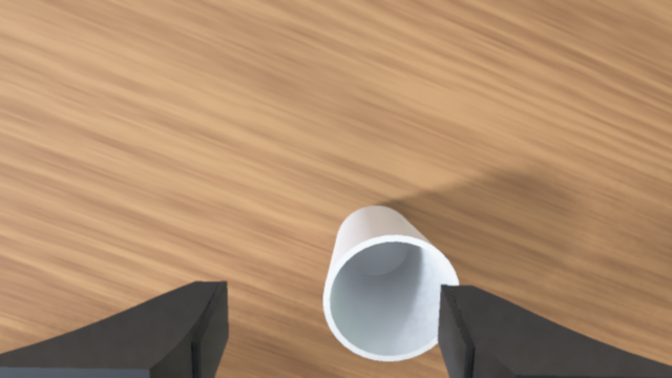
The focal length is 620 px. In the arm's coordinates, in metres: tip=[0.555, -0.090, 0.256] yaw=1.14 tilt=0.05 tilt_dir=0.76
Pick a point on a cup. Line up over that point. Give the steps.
Cup: pixel (384, 286)
Where the gripper would land: (318, 133)
Gap right in the image ≈ 0.041 m
Gap up in the image ≈ -0.091 m
Image right, in the arm's axes = (cos(yaw), sin(yaw)) = (cos(1.14), sin(1.14)) = (0.418, 0.909)
Image up, in the arm's axes = (-sin(yaw), cos(yaw)) = (-0.909, 0.418)
Move = gap right · image right + gap up · image up = 0.041 · (0.418, 0.909) + (-0.091) · (-0.909, 0.418) = (0.100, -0.001) m
Target = tip + move = (0.555, -0.090) + (0.100, -0.001) = (0.655, -0.091) m
Length of the move = √(0.100² + (-0.001)²) = 0.100 m
Lined up before the move (within 0.02 m)? 0.100 ≥ 0.02, so no
